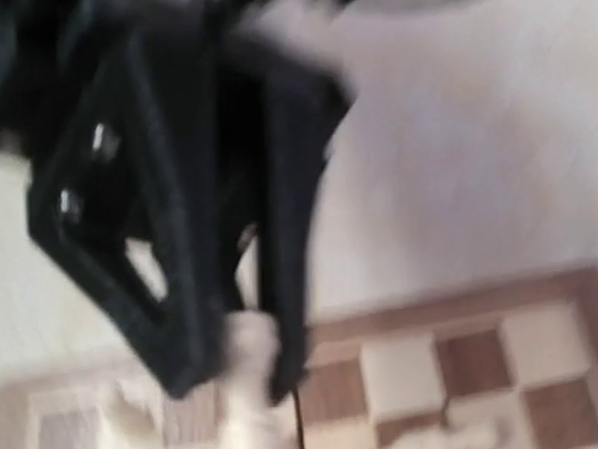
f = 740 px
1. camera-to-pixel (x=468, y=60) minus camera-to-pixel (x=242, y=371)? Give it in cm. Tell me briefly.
In this image, pixel (x=468, y=60) is behind pixel (x=242, y=371) by roughly 28.4 cm.
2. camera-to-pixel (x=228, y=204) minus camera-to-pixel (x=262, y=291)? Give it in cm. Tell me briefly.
In this image, pixel (x=228, y=204) is behind pixel (x=262, y=291) by roughly 2.9 cm.
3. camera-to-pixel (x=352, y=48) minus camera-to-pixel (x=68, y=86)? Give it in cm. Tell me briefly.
In this image, pixel (x=352, y=48) is behind pixel (x=68, y=86) by roughly 27.9 cm.
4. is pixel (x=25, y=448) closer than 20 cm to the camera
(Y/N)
N
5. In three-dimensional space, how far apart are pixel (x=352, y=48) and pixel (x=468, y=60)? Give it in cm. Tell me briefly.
The direct distance between pixel (x=352, y=48) and pixel (x=468, y=60) works out to 7.4 cm.
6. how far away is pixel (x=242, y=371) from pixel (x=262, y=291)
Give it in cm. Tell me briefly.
The segment joining pixel (x=262, y=291) and pixel (x=242, y=371) has a length of 2.5 cm.
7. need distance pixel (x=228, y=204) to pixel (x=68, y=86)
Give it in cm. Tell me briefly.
The estimated distance from pixel (x=68, y=86) to pixel (x=228, y=204) is 5.2 cm.
